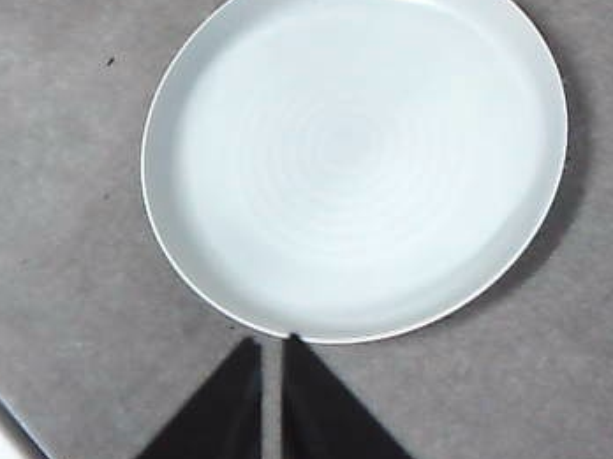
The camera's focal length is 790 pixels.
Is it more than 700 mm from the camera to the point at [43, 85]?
no
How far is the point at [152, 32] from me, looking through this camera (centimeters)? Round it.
Close to 41 cm.
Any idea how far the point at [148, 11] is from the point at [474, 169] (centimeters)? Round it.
Straight line: 19 cm.
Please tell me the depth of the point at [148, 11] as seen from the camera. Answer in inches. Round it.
Approximately 16 in.
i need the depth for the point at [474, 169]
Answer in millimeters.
Somewhere near 337 mm.
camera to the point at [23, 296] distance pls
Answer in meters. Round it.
That's 0.37 m.
